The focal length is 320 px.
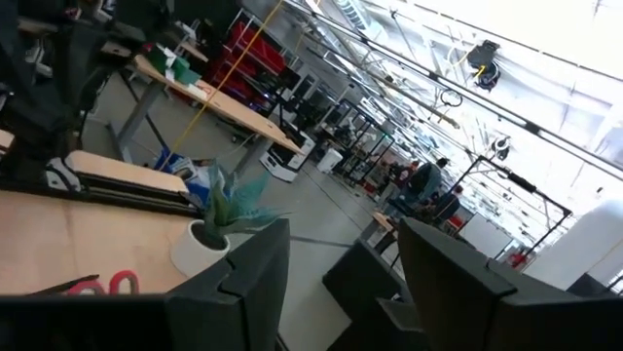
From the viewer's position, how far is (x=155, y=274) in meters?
0.570

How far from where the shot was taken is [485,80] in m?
4.071

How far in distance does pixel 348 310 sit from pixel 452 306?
111.52 inches

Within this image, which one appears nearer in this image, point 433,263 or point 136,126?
point 433,263

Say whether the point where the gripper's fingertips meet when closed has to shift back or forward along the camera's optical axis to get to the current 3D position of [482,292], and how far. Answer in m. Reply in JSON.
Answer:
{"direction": "back", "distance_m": 0.049}

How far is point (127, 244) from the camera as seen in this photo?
22.98 inches

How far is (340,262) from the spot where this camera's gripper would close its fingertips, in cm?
285.9

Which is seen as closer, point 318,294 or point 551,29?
point 318,294

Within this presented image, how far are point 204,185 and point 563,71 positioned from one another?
380.9 centimetres

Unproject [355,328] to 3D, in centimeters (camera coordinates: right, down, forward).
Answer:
(26.3, 92.3, 192.2)

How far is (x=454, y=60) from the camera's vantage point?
4.416m

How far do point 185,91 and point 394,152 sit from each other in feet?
12.766

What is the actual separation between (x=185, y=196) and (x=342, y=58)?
16.454 feet

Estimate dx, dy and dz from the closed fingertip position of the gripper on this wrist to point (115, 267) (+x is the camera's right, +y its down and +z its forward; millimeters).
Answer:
(-343, 133, 416)

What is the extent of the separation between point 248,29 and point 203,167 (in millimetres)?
3101

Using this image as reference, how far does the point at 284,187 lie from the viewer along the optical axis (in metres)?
4.479

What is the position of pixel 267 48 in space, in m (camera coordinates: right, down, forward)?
(-0.733, -2.068, 5.032)

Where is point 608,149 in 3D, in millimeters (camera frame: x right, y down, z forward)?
(3031, -284, 3191)

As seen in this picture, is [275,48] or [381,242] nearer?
[381,242]

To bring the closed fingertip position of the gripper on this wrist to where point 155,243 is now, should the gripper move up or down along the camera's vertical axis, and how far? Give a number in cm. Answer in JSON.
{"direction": "down", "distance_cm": 11.5}

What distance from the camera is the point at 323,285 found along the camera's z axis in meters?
2.854

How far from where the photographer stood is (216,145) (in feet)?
12.931

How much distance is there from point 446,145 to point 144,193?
491.0cm

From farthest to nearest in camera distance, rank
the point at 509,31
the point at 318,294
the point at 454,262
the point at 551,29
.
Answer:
the point at 509,31
the point at 551,29
the point at 318,294
the point at 454,262

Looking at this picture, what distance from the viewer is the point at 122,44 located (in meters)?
0.340

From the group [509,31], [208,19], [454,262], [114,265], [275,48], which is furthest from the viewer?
[275,48]

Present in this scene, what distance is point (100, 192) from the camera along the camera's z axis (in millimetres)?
626
